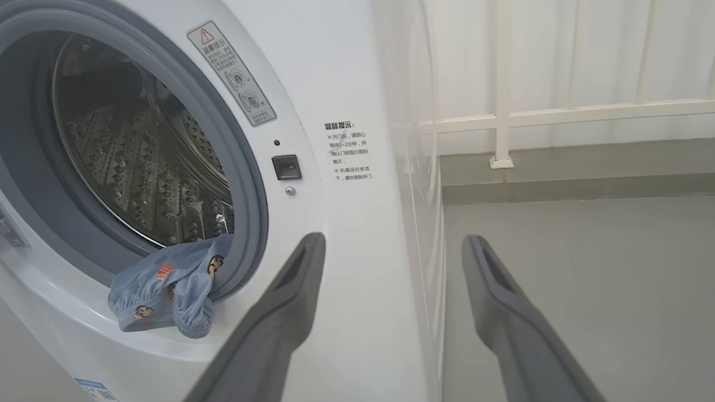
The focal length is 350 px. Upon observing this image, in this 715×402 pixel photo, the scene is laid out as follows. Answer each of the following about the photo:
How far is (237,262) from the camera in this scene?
359 millimetres

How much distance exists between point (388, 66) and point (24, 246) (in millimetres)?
493

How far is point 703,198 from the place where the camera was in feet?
2.802

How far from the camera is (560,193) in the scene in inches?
38.97

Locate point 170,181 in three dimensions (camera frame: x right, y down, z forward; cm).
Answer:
(-34.6, -3.6, 66.2)

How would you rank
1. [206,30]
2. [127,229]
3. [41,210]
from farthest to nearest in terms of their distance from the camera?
[127,229] → [41,210] → [206,30]

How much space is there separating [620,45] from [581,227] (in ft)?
1.624

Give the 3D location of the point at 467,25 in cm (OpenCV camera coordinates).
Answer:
(29.3, -46.7, 88.4)

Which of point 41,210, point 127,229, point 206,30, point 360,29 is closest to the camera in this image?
point 360,29

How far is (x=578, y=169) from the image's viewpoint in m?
0.986

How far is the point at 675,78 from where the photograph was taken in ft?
2.728

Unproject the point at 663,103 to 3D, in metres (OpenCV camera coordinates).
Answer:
(0.825, -0.263, 0.844)

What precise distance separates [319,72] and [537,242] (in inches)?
31.96

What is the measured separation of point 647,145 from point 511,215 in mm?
520

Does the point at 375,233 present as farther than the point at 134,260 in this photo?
No

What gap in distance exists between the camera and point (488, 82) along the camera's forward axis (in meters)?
0.943

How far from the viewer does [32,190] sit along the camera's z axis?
39.8 cm

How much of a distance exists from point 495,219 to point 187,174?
78.9cm

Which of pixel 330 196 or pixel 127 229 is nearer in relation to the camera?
pixel 330 196

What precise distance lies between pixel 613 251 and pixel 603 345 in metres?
0.292

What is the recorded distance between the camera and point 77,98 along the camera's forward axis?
0.451m

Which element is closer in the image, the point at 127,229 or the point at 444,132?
the point at 127,229

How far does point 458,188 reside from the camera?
1030mm
